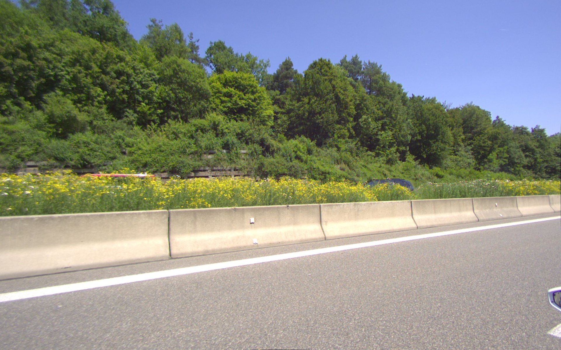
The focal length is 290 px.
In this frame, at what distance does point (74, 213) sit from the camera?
15.0 ft

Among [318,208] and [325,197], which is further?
[325,197]

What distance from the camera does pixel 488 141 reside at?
237 feet

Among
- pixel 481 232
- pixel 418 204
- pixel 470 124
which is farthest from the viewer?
pixel 470 124

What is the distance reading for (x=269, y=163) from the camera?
3218 cm

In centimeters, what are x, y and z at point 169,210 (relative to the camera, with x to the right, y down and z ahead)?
(-210, 59, 534)

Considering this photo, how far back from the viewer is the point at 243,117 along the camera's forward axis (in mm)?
33261

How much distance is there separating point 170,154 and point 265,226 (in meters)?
23.6

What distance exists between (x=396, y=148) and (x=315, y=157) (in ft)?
92.9

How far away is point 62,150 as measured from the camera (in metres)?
22.8

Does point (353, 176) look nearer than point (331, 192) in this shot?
No

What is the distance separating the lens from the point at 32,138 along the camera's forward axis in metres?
22.6

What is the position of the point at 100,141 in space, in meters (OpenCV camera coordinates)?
(-15.75, -2.98, 24.84)

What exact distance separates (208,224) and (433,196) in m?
7.52

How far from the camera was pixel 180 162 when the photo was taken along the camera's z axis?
27.1 m

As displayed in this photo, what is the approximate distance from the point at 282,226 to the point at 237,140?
25.9m

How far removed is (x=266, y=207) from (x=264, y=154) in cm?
2697

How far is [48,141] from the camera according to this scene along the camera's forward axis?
2301 cm

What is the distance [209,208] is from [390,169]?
4432 centimetres

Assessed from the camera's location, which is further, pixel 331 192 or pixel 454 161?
pixel 454 161

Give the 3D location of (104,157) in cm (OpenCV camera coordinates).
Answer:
(-1516, -159, 2448)

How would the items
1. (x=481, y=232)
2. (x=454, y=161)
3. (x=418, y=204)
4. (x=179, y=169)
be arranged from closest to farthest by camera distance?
(x=481, y=232)
(x=418, y=204)
(x=179, y=169)
(x=454, y=161)

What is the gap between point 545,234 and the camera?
7.72 meters
